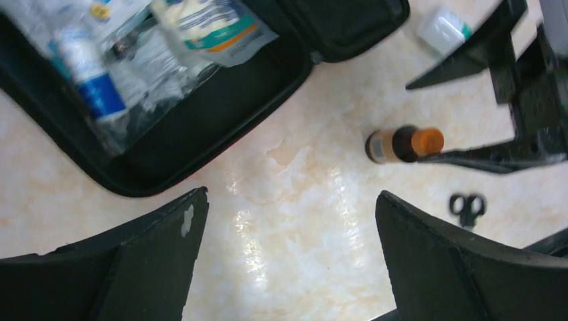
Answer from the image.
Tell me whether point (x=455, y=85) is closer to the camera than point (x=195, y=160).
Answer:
no
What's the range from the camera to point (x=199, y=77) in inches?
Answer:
around 12.2 inches
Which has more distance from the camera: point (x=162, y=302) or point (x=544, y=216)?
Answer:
point (x=544, y=216)
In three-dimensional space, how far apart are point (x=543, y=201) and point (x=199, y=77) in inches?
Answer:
around 21.7 inches
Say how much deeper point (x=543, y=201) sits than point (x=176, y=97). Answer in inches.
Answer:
around 6.3 inches
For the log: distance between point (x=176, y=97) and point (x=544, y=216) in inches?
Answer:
around 22.7 inches
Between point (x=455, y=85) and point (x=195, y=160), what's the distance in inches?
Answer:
around 15.3 inches
